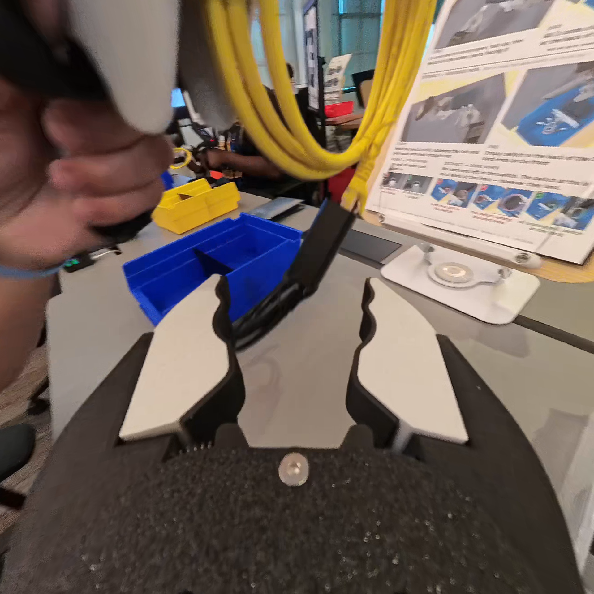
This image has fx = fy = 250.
[request] What's the distance to the yellow bin near (196, 205) from the camera position? [m]
[reply] About 0.863 m.
[request] what depth is the black switch near (321, 244) at
[m]
[reply] About 0.130 m.
[request] The blue bin near (180, 273) — depth? [m]
[reply] About 0.545 m.
[request] What distance is there between the blue bin near (180, 273) and the black switch near (321, 244)? [m]
[reply] About 0.495 m.
[request] Let me know the depth of the instruction board near (501, 128). [m]
[reply] About 0.308 m.
[request] What's farther from the viewpoint: point (59, 41) or the white stand near (459, 289)?
[reply] The white stand near (459, 289).
[request] what is distance of point (63, 114) to the camera
[m]
[reply] About 0.096 m.
